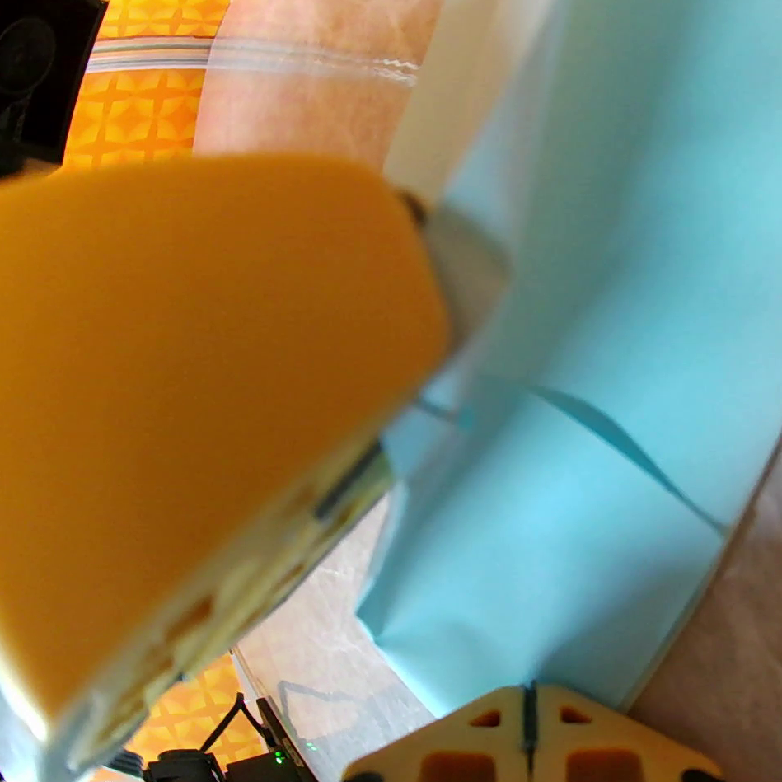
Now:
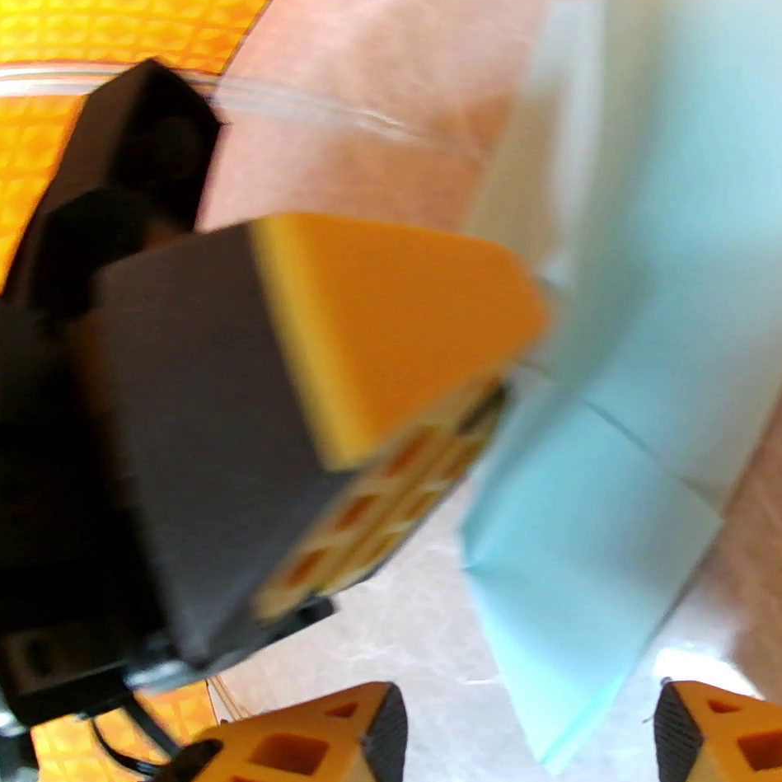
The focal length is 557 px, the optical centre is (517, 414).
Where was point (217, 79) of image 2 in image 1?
[210, 42]
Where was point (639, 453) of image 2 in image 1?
[599, 443]
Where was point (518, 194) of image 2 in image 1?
[451, 103]
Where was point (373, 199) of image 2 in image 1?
[320, 137]
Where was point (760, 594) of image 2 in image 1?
[764, 661]
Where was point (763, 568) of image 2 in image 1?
[771, 627]
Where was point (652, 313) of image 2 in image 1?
[610, 238]
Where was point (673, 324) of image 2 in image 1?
[640, 252]
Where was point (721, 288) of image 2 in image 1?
[708, 194]
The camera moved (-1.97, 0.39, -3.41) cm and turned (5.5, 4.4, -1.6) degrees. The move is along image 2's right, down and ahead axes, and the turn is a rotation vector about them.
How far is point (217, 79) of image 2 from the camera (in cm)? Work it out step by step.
Same point in image 1: (210, 42)
Lens distortion: too large to triangulate
Estimated depth ≈ 52.4 cm
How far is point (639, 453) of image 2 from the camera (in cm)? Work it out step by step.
Same point in image 1: (599, 443)
Lens distortion: small
Without the rotation = (599, 443) rotated by (-5.5, -4.4, 1.6) degrees = (555, 498)
Disparity in x = 555 − 639 = -84 px
Pixels from centre = 555 − 517 = 38 px
Depth = (focal length × move right − pixels from centre × move ahead) ÷ disparity = (557 × (-1.97) − 38 × (-3.41)) ÷ (-84) = (-1097.29 − (-129.58)) ÷ (-84) = -967.71 ÷ (-84) = 11.5 cm
